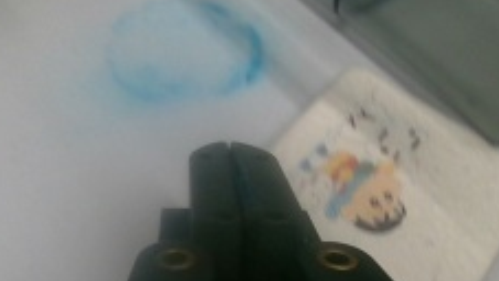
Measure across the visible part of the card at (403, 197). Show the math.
Real size ~ 5.9 cm
Endpoints: (292, 127), (493, 254)
Apparent size = sqrt((493 - 292)**2 + (254 - 127)**2) = 238 px
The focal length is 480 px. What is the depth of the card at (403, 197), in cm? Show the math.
Depth = focal length * real size / apparent size = 480 * 5.9 / 238 = 11.9 cm
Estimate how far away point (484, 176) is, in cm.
12.7
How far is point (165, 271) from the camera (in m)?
0.069
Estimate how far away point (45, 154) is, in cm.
12.9
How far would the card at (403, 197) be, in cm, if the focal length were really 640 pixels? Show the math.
Depth = focal length * real size / apparent size = 640 * 5.9 / 238 = 15.9 cm
